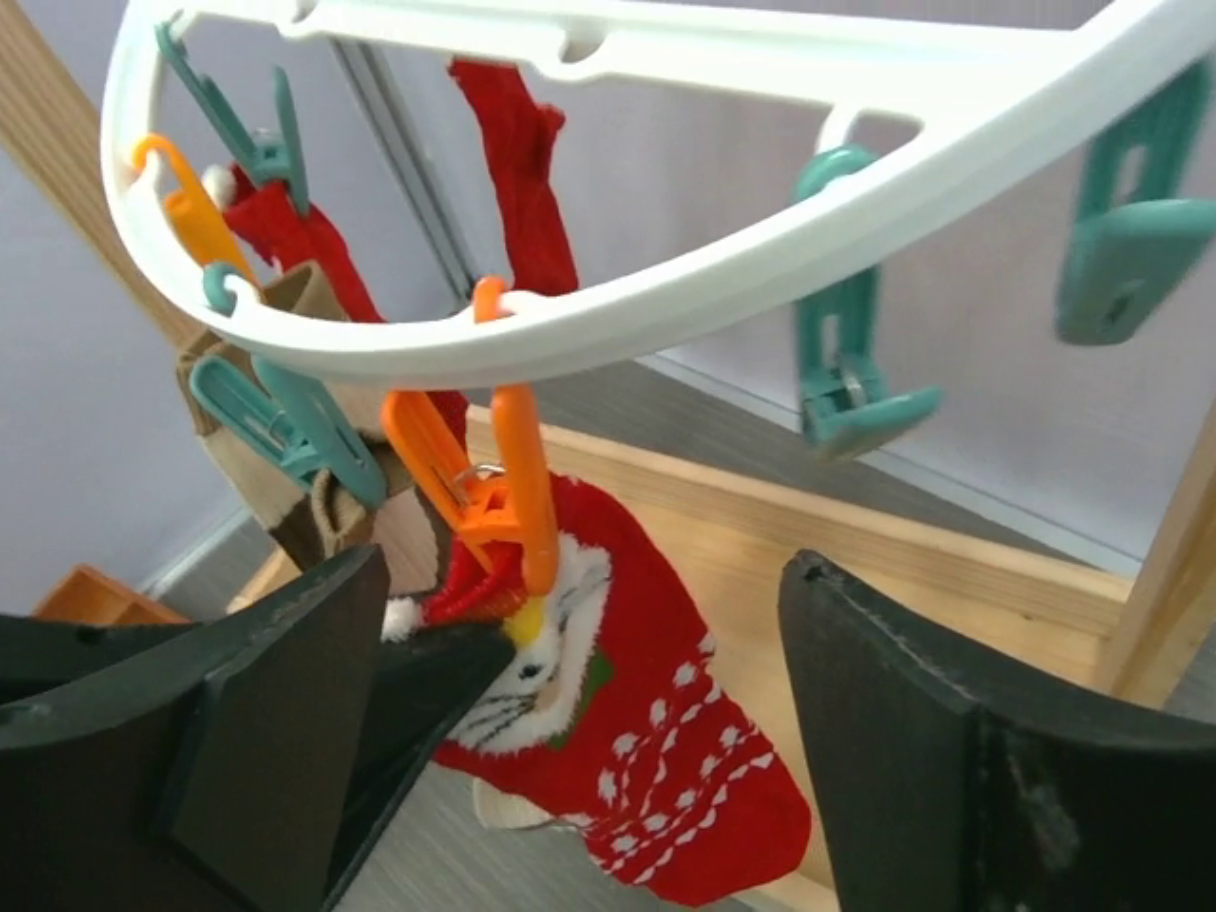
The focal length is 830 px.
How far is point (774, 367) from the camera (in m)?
0.658
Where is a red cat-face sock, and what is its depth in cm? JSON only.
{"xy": [605, 732], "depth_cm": 24.5}
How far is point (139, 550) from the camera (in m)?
0.776
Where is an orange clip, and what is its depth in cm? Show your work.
Pixel: (493, 504)
Opposite edges: (430, 501), (549, 479)
Apparent span = √((549 − 430)² + (501 − 479)²) = 121 px
True span ≈ 2.7 cm
Depth = focal length × true span ÷ apparent span = 830 × 2.7 ÷ 121 = 18.5 cm
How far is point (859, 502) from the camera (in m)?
0.596
